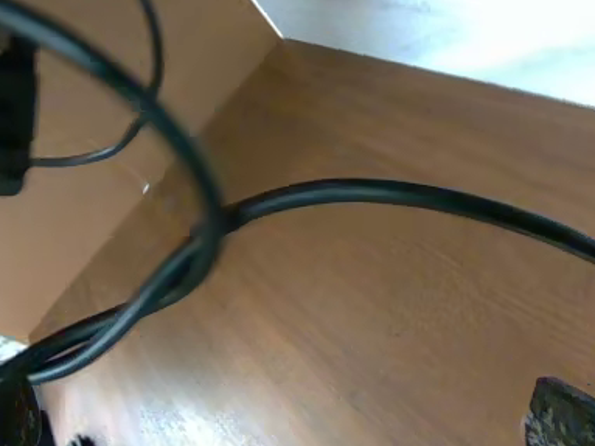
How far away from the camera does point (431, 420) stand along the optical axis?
1.605 ft

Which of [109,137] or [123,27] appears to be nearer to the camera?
[123,27]

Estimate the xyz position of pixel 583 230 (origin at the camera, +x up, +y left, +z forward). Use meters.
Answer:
(-0.008, -0.283, 0.505)

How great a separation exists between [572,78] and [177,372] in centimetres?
61.9

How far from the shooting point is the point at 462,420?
475mm

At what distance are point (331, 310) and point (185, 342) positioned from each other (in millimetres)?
244

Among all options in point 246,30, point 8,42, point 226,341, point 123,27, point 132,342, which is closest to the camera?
point 8,42

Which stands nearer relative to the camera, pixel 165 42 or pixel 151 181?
pixel 165 42

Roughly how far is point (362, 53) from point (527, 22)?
14.56 inches

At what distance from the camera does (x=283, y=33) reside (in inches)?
41.19

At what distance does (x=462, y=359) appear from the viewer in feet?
1.655

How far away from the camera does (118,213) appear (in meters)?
1.013

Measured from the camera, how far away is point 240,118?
0.987 meters

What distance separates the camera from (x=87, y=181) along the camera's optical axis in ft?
3.121

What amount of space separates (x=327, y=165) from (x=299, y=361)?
0.998ft

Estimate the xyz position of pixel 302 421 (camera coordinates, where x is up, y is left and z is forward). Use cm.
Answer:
(-22.1, -0.5, 56.4)

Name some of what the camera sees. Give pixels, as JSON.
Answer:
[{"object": "cable", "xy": [445, 209]}]

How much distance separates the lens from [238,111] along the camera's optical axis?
1006 millimetres
